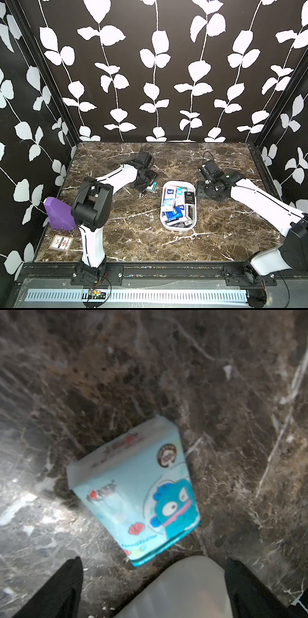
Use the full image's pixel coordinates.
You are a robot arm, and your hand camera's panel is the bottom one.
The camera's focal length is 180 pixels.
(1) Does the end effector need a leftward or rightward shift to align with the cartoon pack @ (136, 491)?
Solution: Left
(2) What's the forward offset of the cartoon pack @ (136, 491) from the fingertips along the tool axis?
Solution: ~0.9 cm
